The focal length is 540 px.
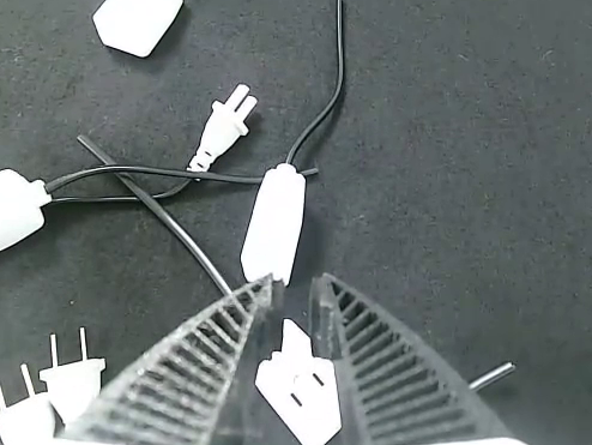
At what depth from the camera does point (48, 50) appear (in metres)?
0.307

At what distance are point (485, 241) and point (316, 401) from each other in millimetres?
110

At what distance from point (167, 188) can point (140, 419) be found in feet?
0.632

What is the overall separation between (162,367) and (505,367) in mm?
179

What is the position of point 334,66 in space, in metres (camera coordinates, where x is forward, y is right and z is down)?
(0.296, 0.021, -0.086)

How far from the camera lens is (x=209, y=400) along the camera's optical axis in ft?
0.316

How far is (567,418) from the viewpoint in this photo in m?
0.230

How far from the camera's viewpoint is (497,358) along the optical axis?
0.786 ft

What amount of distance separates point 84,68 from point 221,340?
241mm

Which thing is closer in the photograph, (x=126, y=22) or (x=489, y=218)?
(x=489, y=218)

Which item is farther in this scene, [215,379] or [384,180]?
[384,180]

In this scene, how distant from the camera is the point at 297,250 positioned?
261 mm

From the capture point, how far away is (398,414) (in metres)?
0.093

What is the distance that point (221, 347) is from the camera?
109 mm

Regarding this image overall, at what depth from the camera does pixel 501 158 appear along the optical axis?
272mm

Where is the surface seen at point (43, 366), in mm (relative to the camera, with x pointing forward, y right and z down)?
(248, -111, 63)

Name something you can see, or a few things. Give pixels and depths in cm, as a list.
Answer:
- socket block (300, 396): 22.1 cm

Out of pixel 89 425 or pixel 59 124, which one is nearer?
pixel 89 425
